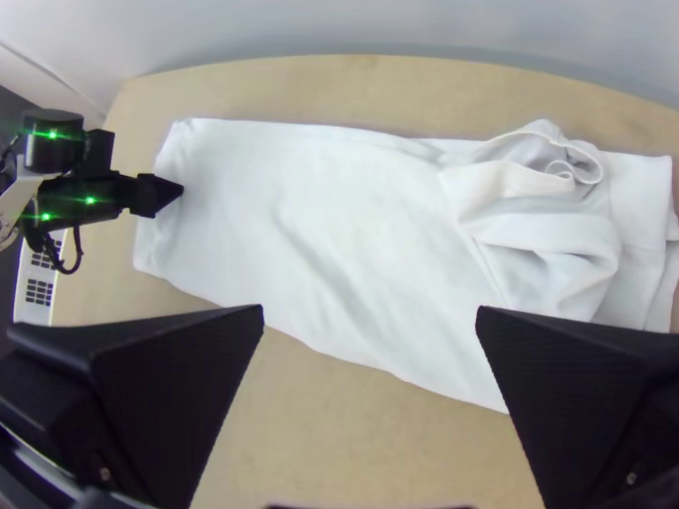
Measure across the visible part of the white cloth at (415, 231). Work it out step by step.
True size: about 20.9 cm
Edge pixels: (377, 367), (442, 140)
Size in pixels = sqrt((442 - 377)^2 + (367 - 140)^2) = 236 px
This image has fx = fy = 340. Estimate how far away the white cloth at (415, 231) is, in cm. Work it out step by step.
Depth = focal length * true size / size in pixels = 340 * 20.9 / 236 = 30.1 cm
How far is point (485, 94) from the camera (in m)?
0.304
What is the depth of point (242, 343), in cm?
9.0
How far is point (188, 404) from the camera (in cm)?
6.1
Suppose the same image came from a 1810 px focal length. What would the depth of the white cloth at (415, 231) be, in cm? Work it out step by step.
Depth = focal length * true size / size in pixels = 1810 * 20.9 / 236 = 160.3 cm
